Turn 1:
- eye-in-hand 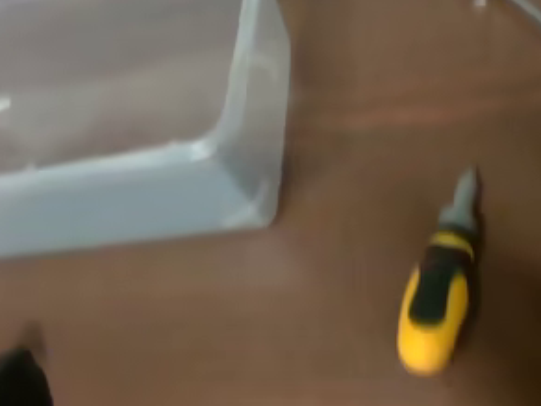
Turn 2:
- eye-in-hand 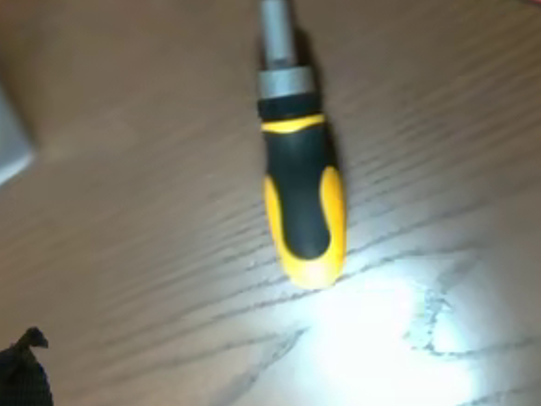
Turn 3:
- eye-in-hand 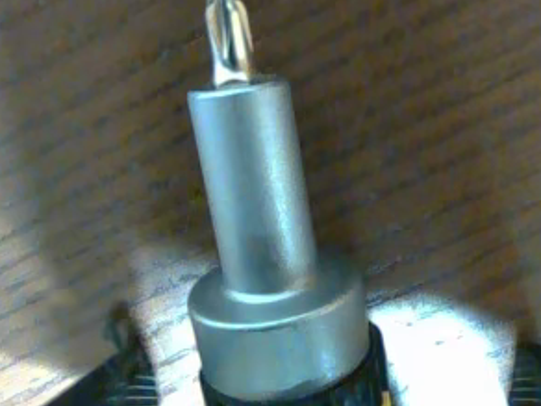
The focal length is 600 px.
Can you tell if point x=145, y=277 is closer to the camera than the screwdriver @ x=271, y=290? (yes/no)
No.
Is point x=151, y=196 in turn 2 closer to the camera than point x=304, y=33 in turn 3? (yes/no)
No.
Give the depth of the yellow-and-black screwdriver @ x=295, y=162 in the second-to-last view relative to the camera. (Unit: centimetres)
21.7 cm.
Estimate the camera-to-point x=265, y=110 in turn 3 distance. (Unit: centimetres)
6.5 cm.
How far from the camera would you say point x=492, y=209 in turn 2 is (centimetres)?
23.9 cm.
